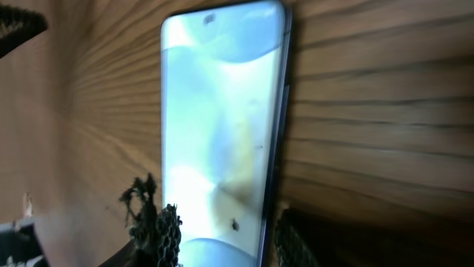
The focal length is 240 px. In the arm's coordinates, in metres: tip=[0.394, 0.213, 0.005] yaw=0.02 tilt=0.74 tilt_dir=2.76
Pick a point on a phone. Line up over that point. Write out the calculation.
Phone: at (226, 41)
Spot straight below the gripper: (250, 211)
Gap right in the image ≈ -0.014 m
Gap up in the image ≈ 0.071 m
Image right, in the arm's axes = (cos(yaw), sin(yaw)) = (cos(0.02), sin(0.02)) = (1.000, 0.020)
Image up, in the arm's axes = (-sin(yaw), cos(yaw)) = (-0.020, 1.000)
Move = gap right * image right + gap up * image up = -0.014 * (1.000, 0.020) + 0.071 * (-0.020, 1.000) = (-0.015, 0.071) m
Target = tip + move = (0.394, 0.213) + (-0.015, 0.071) = (0.379, 0.284) m
Distance to move = sqrt((-0.015)^2 + 0.071^2) = 0.073 m
Already lined up (within 0.02 m)? 0.073 >= 0.02, so no
